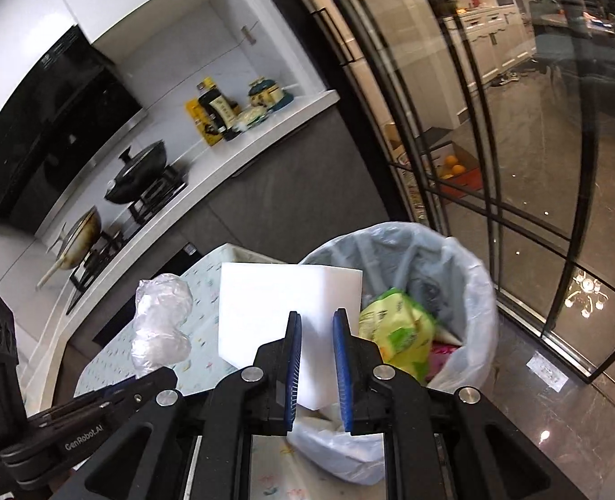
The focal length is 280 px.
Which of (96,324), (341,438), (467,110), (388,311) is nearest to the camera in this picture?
(341,438)

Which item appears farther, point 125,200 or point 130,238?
point 125,200

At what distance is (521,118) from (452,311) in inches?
15.25

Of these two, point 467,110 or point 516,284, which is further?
point 516,284

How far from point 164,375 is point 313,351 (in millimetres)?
117

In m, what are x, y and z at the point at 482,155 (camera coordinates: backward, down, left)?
(-0.505, -0.212, -0.384)

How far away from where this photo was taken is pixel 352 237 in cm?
34.1

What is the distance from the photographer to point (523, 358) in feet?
2.197

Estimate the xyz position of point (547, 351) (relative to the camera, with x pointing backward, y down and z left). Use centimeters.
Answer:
(-62.7, 34.0, -80.0)

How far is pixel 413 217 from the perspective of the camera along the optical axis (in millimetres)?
1172

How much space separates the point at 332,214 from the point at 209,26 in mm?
1093

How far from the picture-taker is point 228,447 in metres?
0.048

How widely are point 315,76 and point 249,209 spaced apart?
0.494 m

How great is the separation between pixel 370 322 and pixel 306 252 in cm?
69.9

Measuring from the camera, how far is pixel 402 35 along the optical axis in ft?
1.524

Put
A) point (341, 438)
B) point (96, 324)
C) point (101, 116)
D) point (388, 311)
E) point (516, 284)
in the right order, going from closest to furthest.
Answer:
point (341, 438) → point (388, 311) → point (516, 284) → point (96, 324) → point (101, 116)

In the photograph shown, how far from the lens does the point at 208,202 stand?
2.603 feet

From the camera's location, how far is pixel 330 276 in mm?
125

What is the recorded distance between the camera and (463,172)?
0.620 m

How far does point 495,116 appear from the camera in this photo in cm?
42.1

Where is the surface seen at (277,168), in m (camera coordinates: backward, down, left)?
(-0.836, -0.251, 0.094)

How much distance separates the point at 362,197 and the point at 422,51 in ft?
2.010
